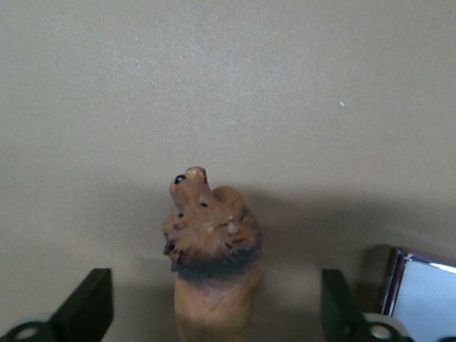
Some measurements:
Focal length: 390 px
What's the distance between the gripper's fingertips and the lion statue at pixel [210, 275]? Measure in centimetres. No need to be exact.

4

